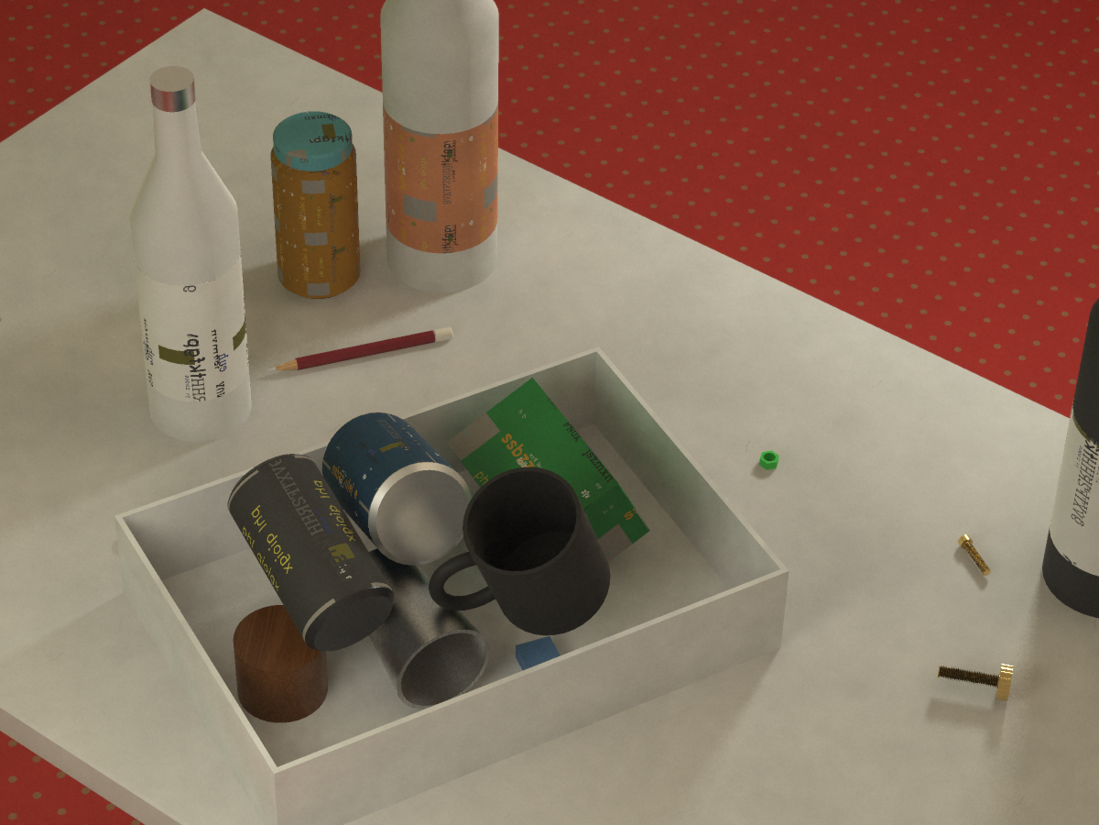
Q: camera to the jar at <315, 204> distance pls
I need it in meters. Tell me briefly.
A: Maybe 2.16 metres.
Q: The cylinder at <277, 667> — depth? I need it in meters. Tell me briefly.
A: 1.87 metres or so.
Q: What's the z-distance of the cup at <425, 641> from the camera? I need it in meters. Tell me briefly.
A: Somewhere near 1.87 metres.
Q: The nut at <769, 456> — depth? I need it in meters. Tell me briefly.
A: I'd estimate 2.11 metres.
